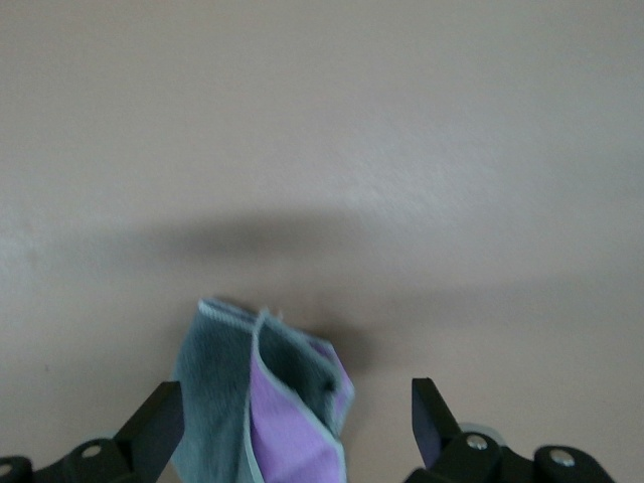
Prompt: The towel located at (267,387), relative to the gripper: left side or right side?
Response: Left, I think.

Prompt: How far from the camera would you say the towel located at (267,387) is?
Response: It's 229 mm away.

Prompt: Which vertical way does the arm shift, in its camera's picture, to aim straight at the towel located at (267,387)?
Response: Direction: down.

